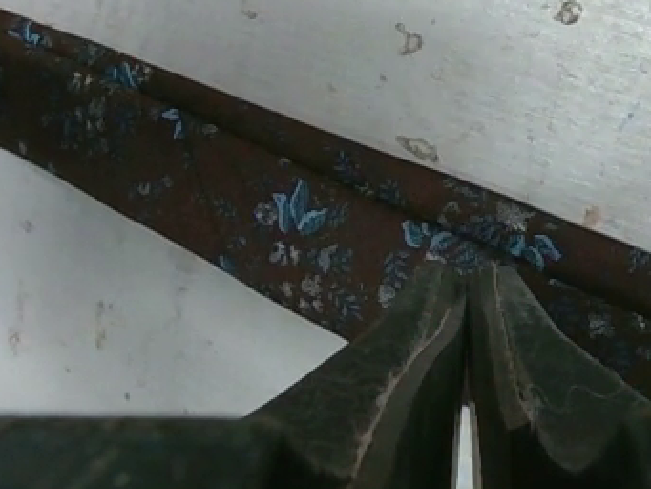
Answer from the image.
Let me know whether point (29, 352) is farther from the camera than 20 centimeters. yes
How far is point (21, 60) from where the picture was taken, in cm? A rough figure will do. about 23 centimeters
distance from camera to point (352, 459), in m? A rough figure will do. about 0.06 meters
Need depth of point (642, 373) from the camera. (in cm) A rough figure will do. about 16 centimeters
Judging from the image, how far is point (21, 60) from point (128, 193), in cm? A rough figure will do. about 5 centimeters
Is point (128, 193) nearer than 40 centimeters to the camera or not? yes
